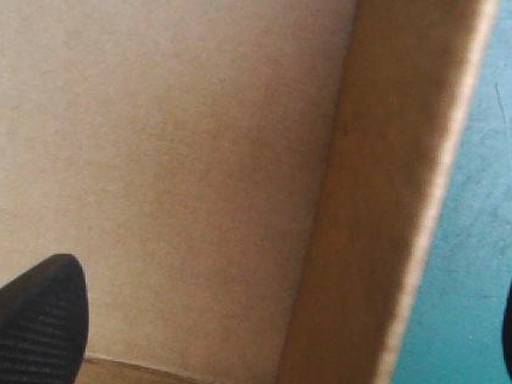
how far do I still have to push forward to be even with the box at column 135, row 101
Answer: Around 3.0 in to go.
